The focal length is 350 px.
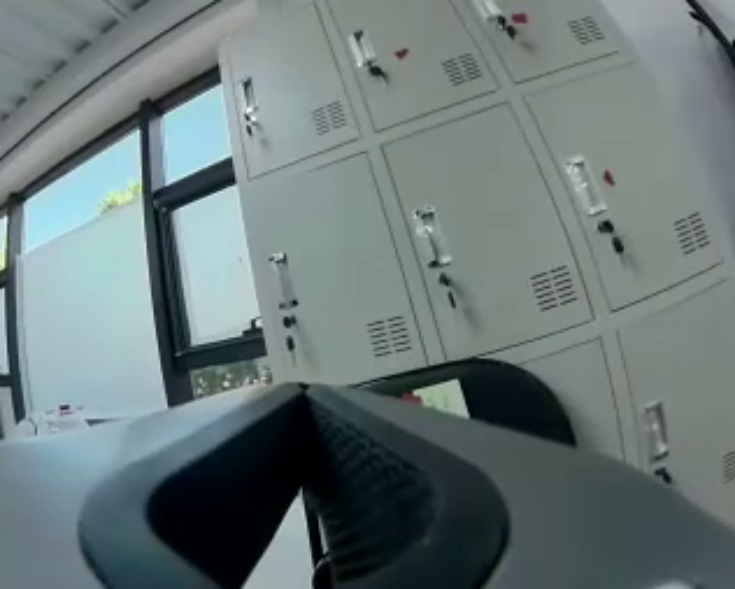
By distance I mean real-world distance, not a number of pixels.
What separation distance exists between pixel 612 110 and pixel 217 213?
155.7 cm

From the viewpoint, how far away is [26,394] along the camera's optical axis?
72.96 inches

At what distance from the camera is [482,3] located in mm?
589

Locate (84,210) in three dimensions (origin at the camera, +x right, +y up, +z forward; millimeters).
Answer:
(-1826, 471, 1792)

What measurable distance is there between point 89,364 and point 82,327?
23.0 centimetres

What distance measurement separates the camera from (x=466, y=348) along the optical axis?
0.594 meters

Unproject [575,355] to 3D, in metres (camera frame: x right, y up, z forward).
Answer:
(0.340, -0.108, 0.562)

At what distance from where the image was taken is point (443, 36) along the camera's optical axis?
1.984 feet

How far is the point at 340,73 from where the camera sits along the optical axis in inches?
25.34

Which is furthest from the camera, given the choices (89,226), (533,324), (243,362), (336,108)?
(89,226)

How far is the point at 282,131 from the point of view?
0.666m

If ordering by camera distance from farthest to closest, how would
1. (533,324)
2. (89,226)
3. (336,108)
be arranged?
1. (89,226)
2. (336,108)
3. (533,324)

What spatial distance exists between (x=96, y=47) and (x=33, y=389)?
2.348 meters

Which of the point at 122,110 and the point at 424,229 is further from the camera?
the point at 122,110

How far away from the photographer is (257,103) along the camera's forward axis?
678 millimetres

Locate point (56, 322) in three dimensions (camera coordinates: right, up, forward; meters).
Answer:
(-1.974, -0.285, 1.789)

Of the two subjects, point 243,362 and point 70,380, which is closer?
point 243,362

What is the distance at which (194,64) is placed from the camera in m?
1.491

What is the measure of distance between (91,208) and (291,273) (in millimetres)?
2015

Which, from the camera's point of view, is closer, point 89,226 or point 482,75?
point 482,75

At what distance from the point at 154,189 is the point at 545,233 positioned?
5.883 feet

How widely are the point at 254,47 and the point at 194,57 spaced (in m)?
1.186

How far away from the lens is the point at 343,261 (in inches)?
25.02
